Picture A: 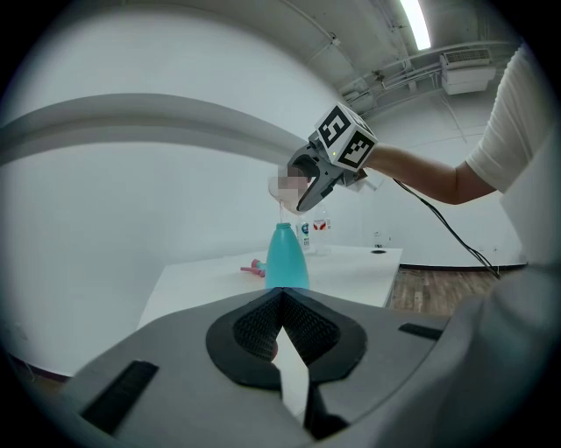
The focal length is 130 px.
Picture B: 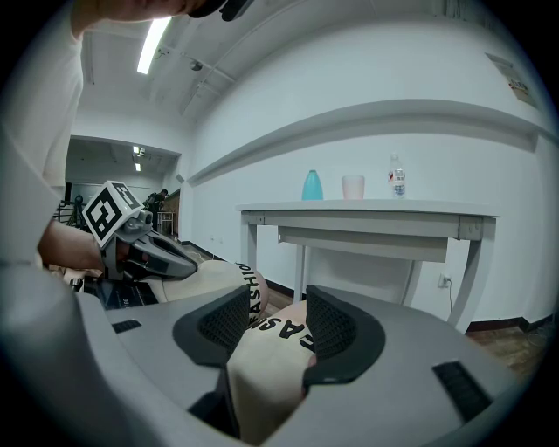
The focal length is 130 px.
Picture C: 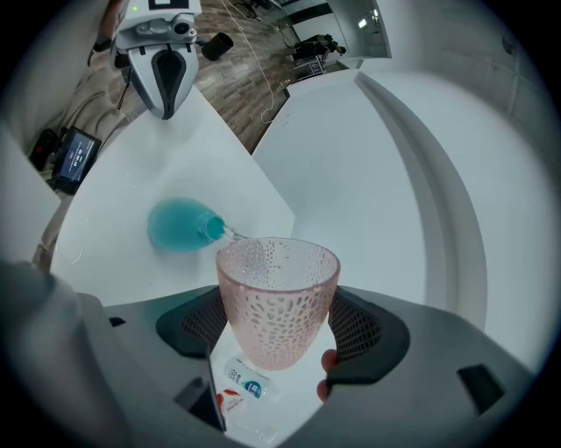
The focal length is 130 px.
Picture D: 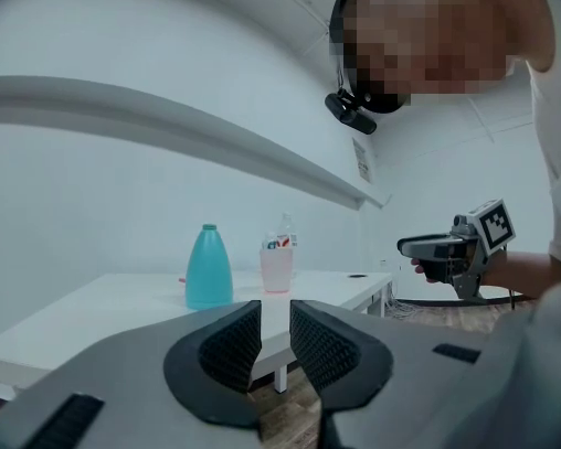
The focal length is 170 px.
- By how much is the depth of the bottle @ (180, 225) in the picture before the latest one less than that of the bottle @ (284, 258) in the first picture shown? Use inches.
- 3.2 inches
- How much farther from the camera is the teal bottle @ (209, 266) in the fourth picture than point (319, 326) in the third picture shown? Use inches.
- 6.8 inches
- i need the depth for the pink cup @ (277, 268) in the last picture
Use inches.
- 13.9 inches
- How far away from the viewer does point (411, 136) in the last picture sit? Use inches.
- 76.3 inches
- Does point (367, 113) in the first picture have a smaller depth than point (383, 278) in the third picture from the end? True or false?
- False
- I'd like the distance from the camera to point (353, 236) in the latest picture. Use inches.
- 67.2 inches
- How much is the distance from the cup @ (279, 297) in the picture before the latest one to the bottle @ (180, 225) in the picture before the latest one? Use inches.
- 5.5 inches
